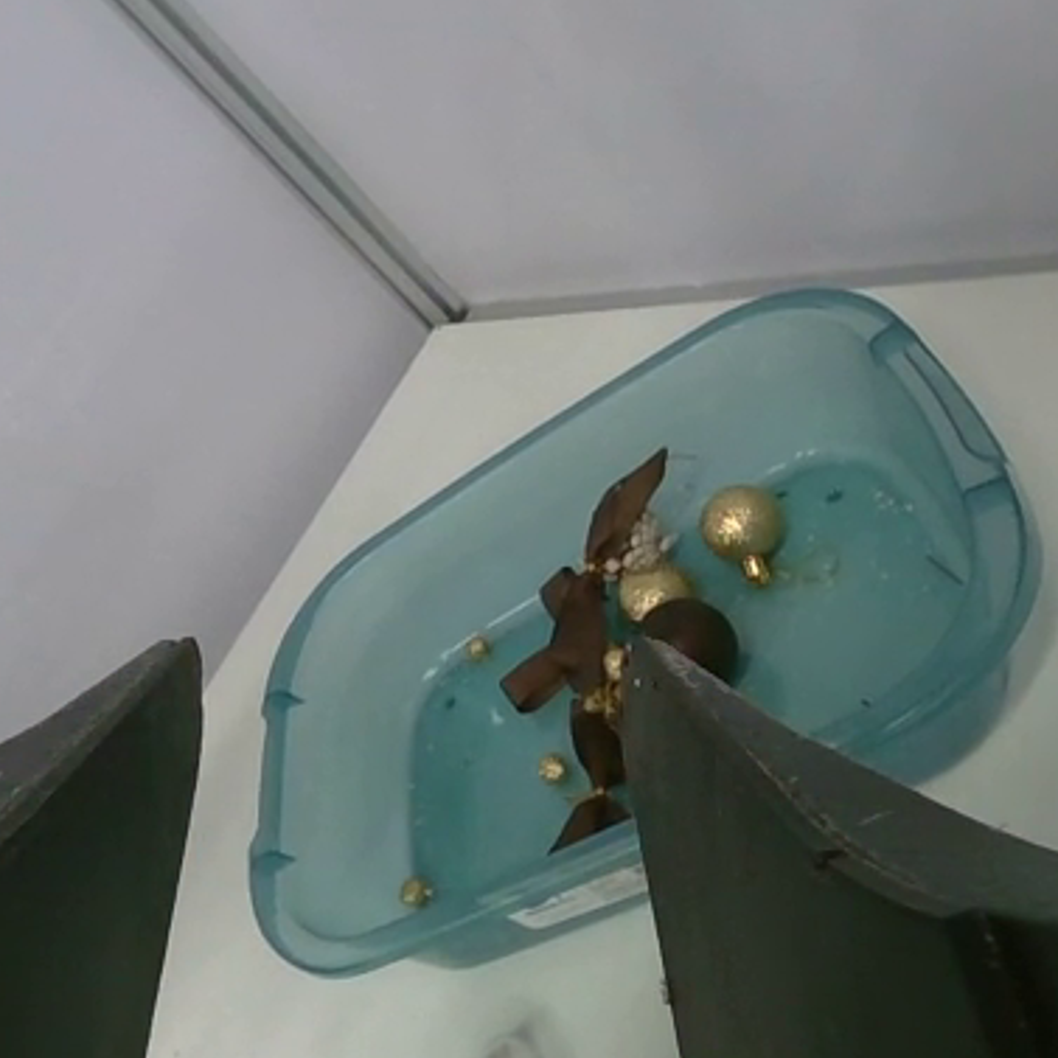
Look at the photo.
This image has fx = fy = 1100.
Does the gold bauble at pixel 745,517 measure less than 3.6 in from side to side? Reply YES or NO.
YES
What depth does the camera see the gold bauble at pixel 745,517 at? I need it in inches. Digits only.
20.3
